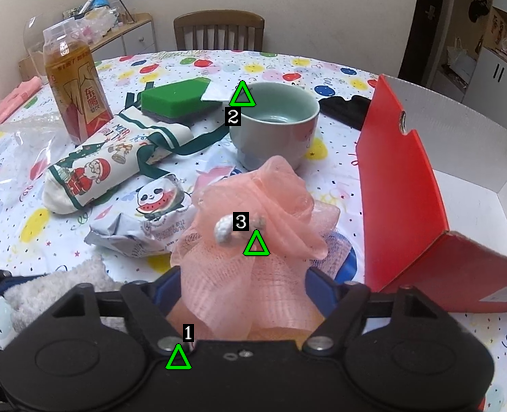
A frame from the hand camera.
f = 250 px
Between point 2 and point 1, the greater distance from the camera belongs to point 2.
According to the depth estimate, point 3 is 129 mm from the camera.
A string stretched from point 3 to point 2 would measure 170 mm.
